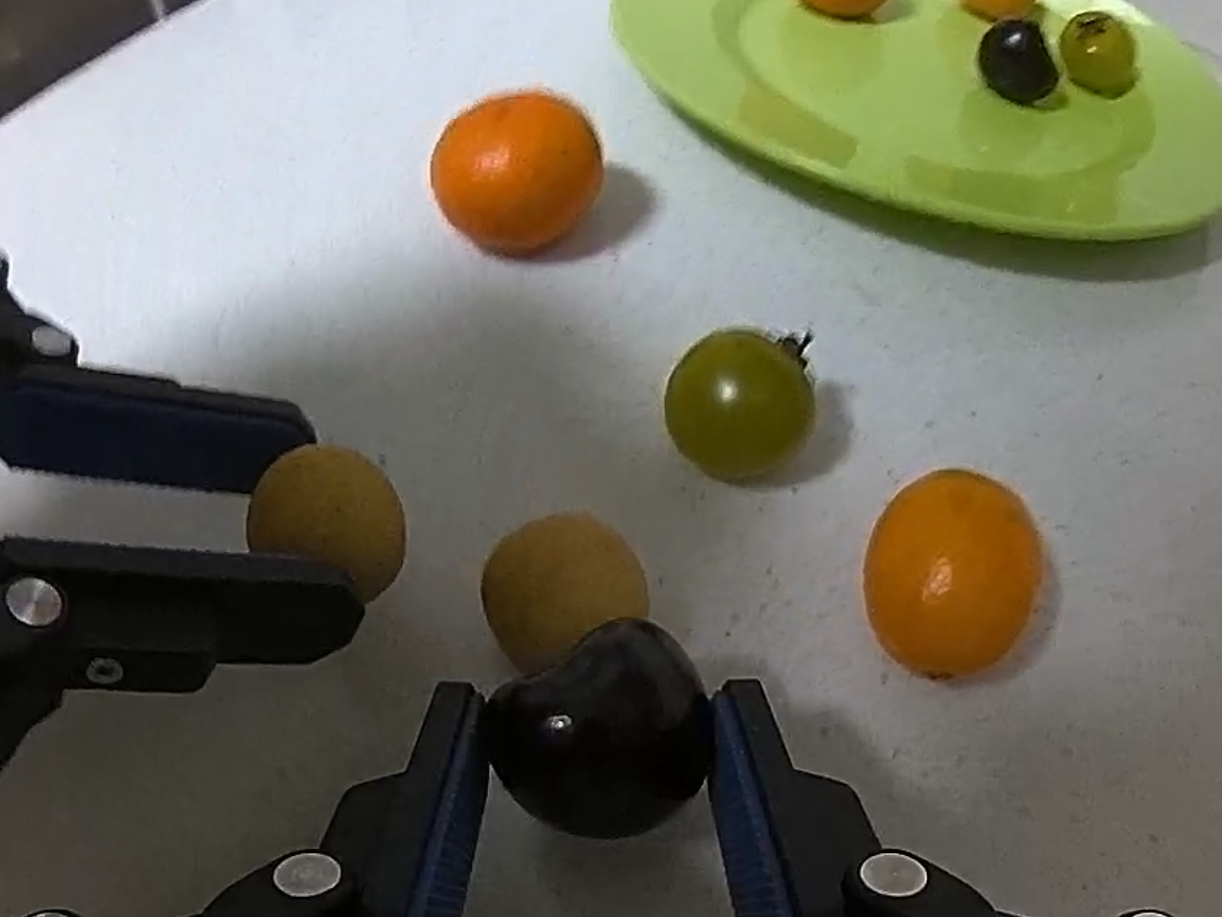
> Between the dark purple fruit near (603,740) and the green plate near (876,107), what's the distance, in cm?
21.8
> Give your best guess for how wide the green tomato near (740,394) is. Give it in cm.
2.8
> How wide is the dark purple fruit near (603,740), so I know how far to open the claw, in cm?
2.8
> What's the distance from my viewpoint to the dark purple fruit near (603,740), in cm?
10.3
